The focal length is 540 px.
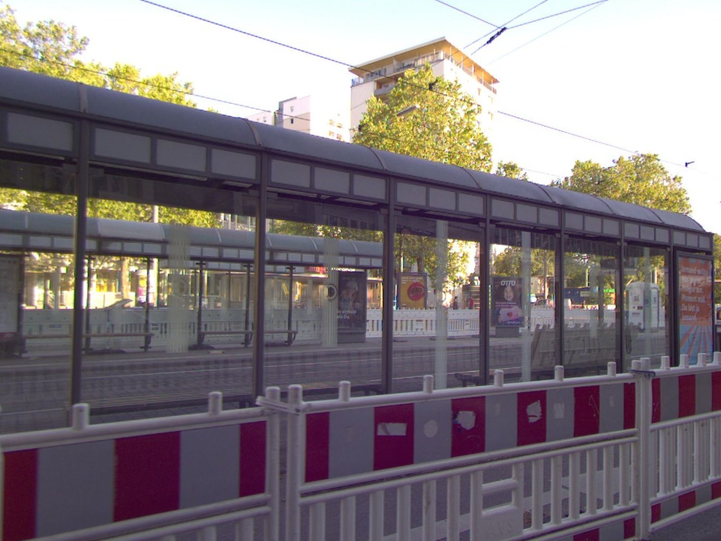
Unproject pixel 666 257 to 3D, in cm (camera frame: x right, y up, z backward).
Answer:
(492, 20, -846)

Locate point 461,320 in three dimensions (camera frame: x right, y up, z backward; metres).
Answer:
(3.79, -1.80, -19.96)

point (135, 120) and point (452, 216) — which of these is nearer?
point (135, 120)

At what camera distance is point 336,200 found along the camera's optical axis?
7.09 m

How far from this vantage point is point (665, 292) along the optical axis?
8.47 metres

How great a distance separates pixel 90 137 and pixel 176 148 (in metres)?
0.61

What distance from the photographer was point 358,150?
5607mm

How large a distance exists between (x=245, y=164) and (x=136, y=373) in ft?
23.5

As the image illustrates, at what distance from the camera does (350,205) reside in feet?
23.5

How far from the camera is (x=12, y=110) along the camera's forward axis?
3.83 m

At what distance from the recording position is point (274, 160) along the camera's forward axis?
484 cm

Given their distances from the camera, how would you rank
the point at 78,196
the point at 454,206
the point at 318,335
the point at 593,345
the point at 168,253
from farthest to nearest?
the point at 593,345, the point at 454,206, the point at 318,335, the point at 168,253, the point at 78,196

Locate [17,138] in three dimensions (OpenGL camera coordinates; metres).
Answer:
(-2.32, 0.85, -3.81)

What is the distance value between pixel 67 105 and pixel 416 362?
30.7ft

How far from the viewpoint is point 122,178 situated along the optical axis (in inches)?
224

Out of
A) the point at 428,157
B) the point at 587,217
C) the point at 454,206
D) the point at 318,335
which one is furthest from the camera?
the point at 587,217

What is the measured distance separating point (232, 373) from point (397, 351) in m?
5.57

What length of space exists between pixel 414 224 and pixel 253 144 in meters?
3.49

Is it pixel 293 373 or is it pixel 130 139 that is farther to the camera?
pixel 293 373

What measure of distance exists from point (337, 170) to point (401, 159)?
0.97m

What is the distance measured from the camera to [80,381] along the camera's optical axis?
9.34 m

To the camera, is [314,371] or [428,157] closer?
[428,157]

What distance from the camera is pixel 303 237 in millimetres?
14813
